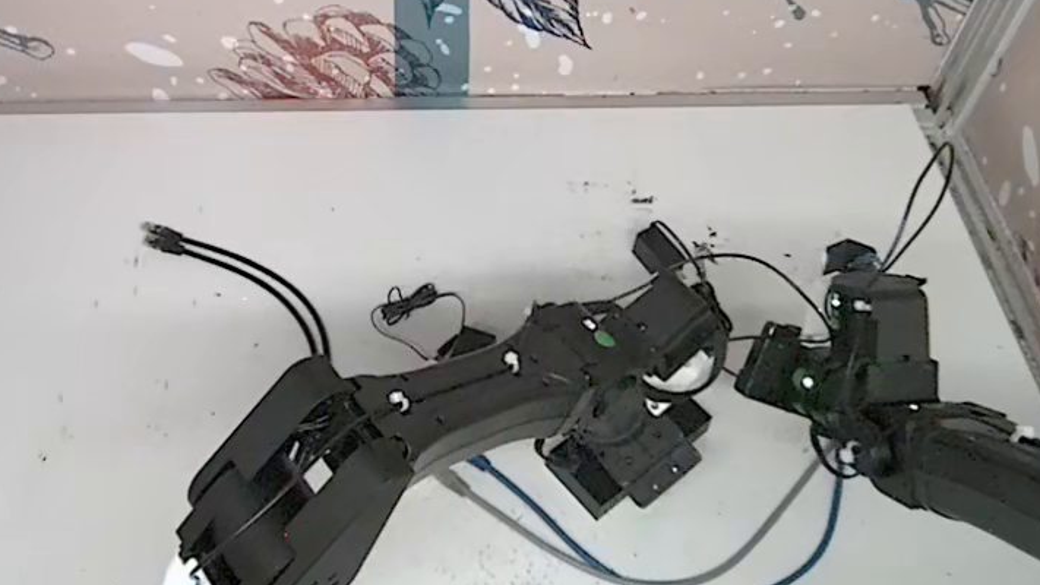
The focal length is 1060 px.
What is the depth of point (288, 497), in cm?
58.5
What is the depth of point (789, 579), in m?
0.881
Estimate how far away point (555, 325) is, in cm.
71.8
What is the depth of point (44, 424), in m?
0.981
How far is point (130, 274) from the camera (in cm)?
109.9
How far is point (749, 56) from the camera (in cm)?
125.4
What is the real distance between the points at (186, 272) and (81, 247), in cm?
11.8
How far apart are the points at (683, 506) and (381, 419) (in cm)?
45.1
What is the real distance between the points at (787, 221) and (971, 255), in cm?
19.3
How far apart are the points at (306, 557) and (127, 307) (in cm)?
56.3
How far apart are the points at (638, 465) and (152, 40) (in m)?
0.722
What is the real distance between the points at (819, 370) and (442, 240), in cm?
41.7
